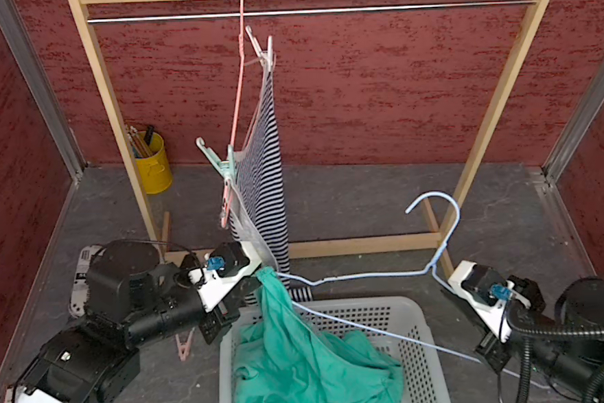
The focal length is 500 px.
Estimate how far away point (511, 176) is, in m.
1.22
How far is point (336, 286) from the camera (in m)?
1.02
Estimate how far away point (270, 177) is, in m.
0.91
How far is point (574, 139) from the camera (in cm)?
117.2
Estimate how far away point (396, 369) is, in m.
0.88
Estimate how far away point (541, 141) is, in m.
1.20
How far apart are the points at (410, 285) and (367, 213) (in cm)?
20.6
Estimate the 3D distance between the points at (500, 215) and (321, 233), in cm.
41.9
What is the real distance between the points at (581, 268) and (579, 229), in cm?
12.0
